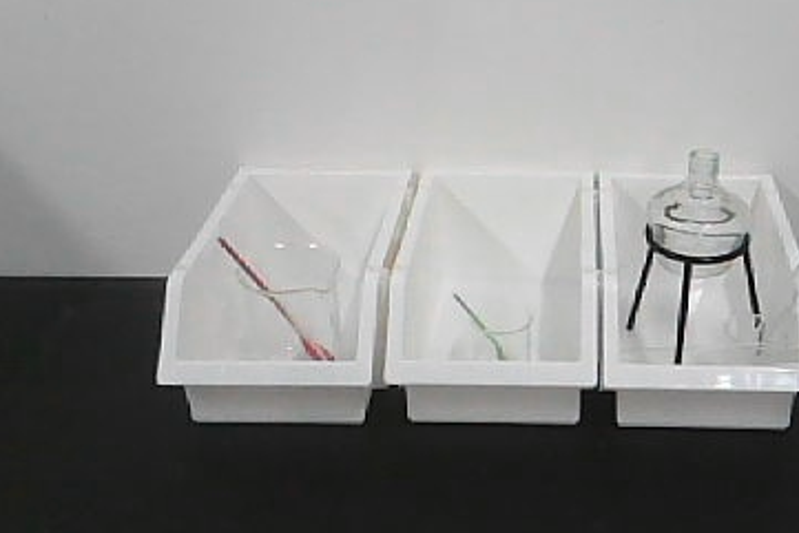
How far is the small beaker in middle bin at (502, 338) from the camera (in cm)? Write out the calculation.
Edges: (468, 338), (536, 338)
Actual span: about 5.8 cm
Span in pixels = 536 - 468 = 68 px
Focal length: about 1090 px
Distance = focal length * actual span / span in pixels = 1090 * 5.8 / 68 = 93.0 cm
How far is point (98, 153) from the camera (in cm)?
97.4
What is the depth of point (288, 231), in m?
0.982
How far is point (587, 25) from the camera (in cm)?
91.6
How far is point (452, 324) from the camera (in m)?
0.944
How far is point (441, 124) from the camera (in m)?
0.958
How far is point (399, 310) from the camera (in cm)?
80.3
